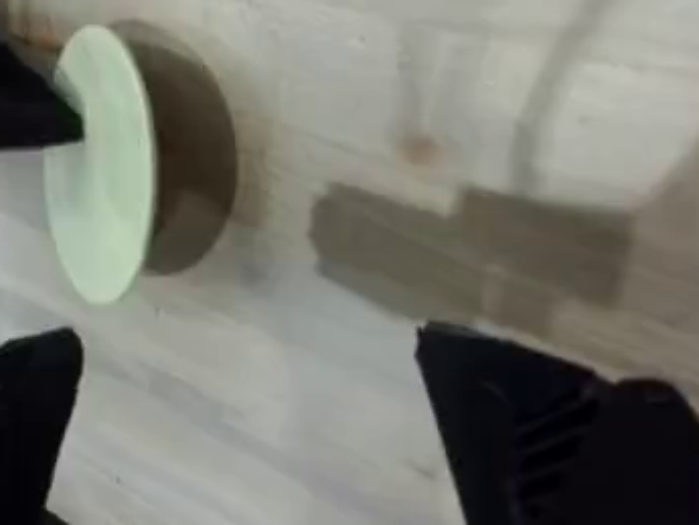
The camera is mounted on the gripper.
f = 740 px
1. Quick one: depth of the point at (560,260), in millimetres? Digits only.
255
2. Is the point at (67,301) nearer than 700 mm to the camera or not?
Yes.
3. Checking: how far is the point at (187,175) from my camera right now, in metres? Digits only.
0.316
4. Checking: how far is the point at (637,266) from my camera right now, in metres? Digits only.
0.245
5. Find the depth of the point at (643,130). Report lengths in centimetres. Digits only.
23.3
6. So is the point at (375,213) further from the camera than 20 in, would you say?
No.
